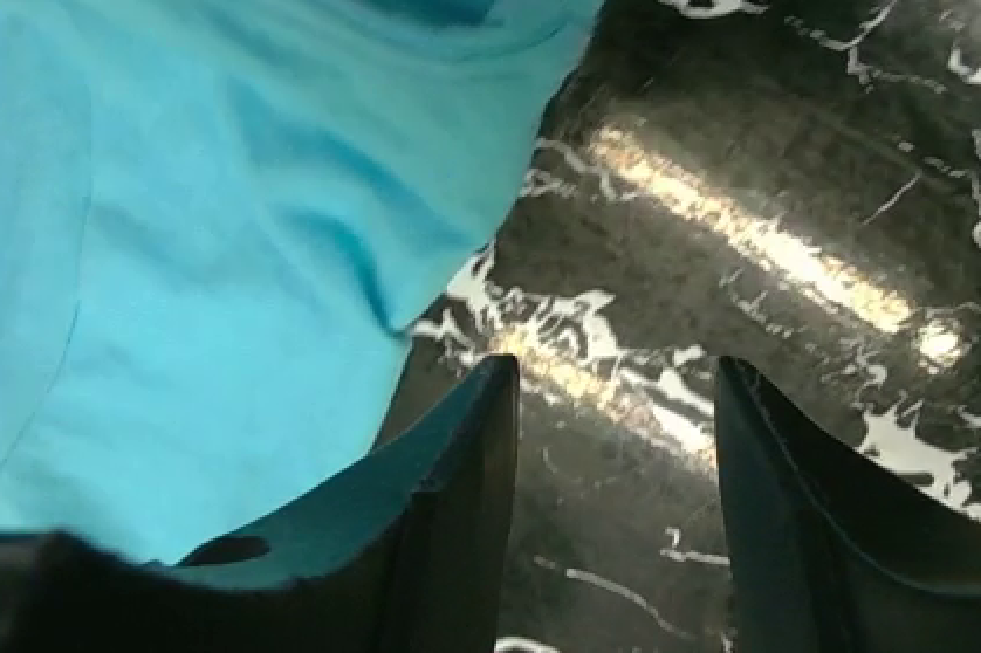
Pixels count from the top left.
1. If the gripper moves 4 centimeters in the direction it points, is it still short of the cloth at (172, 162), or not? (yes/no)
yes
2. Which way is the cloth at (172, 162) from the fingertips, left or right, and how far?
Relative to the jaws, the side-to-side position of the cloth at (172, 162) is 10.4 centimeters left.
